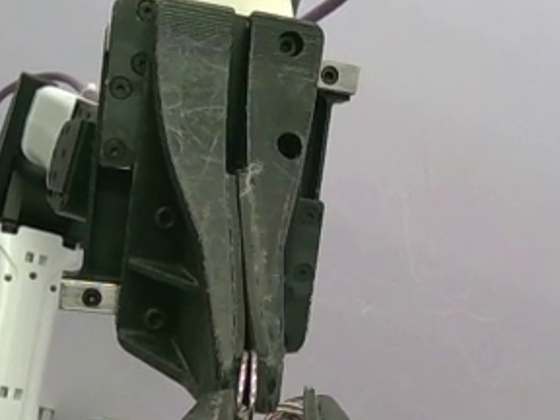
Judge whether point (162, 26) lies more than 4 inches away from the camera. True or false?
true
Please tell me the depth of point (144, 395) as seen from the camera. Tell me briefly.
The z-distance from the camera to point (144, 395) is 33.9 inches.
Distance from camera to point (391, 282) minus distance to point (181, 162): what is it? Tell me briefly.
Point (391, 282) is farther from the camera than point (181, 162) by 26.1 inches.
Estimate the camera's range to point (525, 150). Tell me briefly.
Point (525, 150) is at a depth of 32.6 inches.
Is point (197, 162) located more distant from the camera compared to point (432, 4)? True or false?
false
